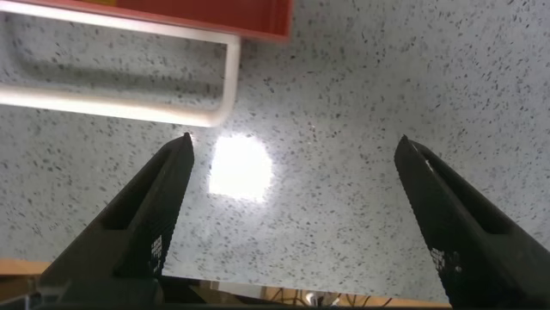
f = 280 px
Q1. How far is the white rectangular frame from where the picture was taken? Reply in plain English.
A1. It's 15.7 centimetres away.

